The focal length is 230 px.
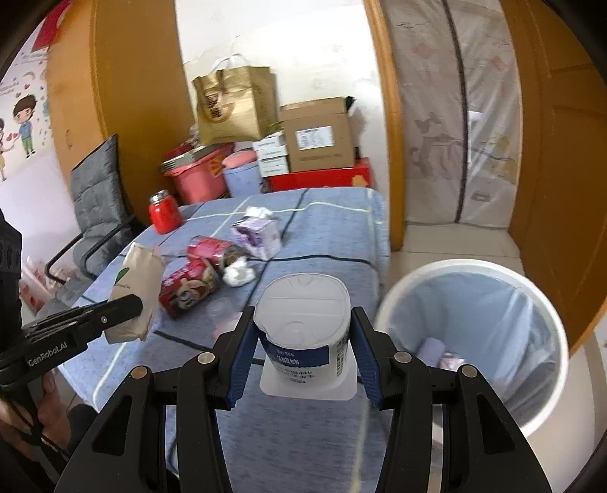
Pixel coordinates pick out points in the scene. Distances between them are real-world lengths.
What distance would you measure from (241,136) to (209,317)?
0.769 m

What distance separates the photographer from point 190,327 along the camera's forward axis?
0.256 m

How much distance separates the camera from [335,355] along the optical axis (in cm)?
10.3

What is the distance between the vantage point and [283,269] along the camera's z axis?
0.318 metres

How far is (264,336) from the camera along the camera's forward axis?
102 millimetres

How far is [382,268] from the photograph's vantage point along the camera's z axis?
0.335m

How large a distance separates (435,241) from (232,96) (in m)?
1.209

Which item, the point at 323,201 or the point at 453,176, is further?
the point at 453,176

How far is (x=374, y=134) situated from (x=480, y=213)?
0.860 m

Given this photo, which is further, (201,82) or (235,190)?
(235,190)

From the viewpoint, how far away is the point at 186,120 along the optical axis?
0.956m

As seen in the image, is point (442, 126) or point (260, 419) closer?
point (260, 419)

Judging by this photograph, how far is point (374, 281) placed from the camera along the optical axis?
28.0 cm

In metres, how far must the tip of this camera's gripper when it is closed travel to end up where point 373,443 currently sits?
0.139

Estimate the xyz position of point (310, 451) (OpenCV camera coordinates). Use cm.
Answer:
(0.7, 14.8, 13.1)

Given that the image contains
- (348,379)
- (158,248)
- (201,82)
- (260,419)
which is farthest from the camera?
(201,82)

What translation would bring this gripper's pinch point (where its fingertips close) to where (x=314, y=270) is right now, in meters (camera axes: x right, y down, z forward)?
(0.016, -0.016, 0.171)

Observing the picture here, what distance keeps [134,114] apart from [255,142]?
0.570 meters

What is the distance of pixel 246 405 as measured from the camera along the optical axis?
167 millimetres

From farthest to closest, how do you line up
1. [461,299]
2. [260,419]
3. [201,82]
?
[201,82]
[461,299]
[260,419]

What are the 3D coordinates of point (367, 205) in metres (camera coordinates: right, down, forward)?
(0.133, -0.099, 0.452)

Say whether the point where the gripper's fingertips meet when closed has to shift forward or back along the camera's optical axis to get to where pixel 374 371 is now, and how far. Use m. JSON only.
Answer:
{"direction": "back", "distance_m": 0.055}

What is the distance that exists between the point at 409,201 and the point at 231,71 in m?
1.135

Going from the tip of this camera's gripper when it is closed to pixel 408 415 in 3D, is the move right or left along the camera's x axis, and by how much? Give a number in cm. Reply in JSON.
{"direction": "right", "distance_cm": 2.8}

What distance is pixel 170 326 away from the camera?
26.1 cm

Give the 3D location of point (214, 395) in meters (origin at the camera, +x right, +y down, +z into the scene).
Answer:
(-0.028, 0.045, 0.061)

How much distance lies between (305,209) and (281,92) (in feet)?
2.398
